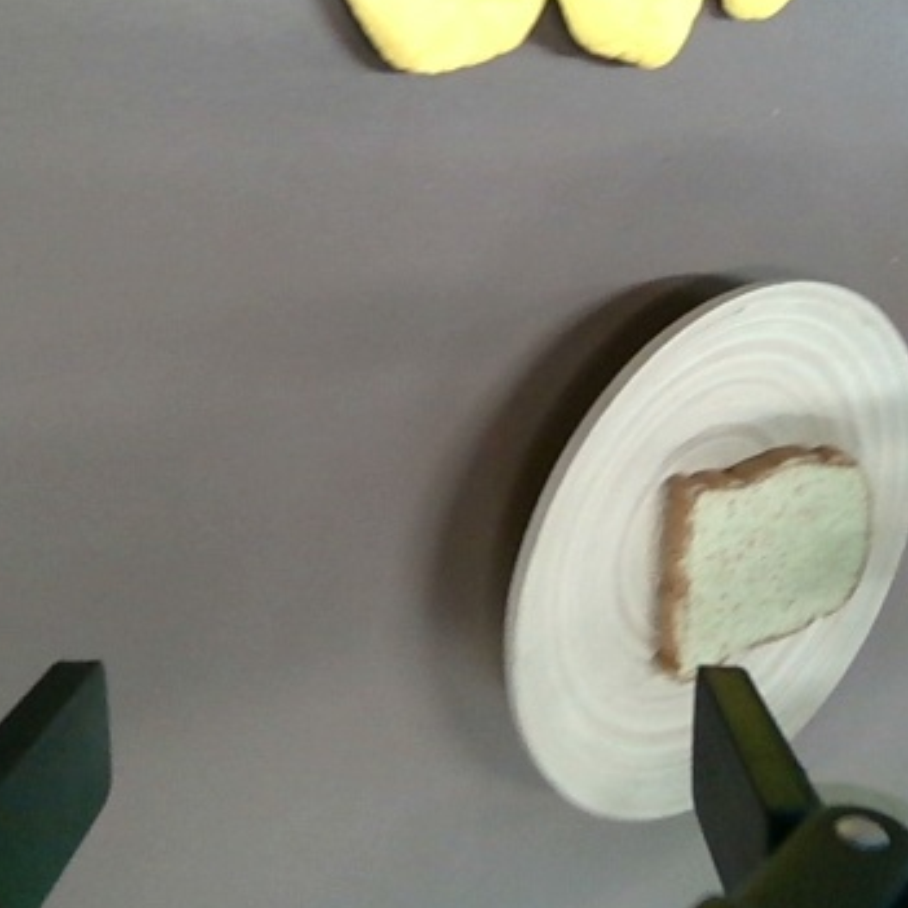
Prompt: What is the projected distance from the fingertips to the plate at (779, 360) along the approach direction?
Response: roughly 361mm

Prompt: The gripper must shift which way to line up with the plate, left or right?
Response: right

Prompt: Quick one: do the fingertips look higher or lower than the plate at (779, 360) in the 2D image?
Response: lower

